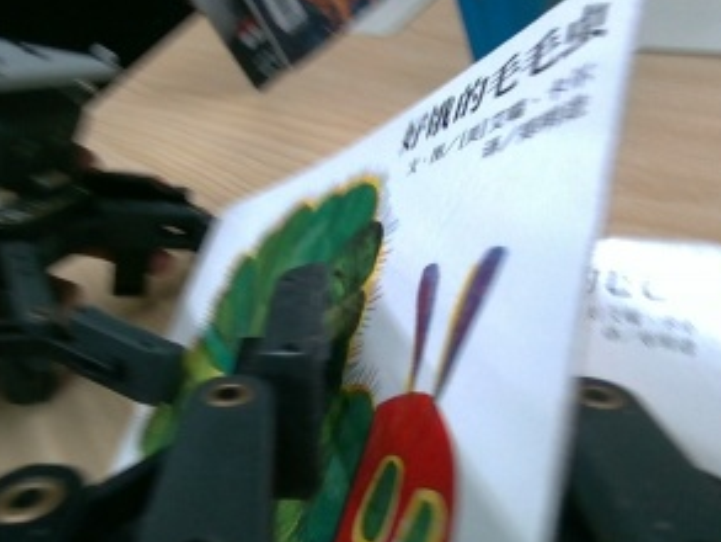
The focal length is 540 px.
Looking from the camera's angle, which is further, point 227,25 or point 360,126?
point 227,25

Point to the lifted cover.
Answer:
(503, 203)

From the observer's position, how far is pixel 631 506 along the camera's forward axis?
5.3cm

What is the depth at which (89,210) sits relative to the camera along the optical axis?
0.219 metres

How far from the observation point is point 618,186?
204 millimetres

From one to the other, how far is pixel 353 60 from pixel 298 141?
0.252ft

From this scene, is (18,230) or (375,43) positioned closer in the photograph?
(18,230)

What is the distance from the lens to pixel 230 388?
0.071 metres

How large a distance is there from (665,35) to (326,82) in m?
0.189

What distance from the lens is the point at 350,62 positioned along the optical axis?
349 mm

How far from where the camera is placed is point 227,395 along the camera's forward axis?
2.79 inches

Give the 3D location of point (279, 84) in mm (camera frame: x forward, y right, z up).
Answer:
(373, -57, 130)

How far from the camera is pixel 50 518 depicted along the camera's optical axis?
0.166ft

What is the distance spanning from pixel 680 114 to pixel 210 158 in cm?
26.0

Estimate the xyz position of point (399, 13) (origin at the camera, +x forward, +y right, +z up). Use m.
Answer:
(0.363, 0.026, 0.174)

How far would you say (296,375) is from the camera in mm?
76

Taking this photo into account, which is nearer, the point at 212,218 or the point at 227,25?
the point at 212,218

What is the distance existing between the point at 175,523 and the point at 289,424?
0.030m
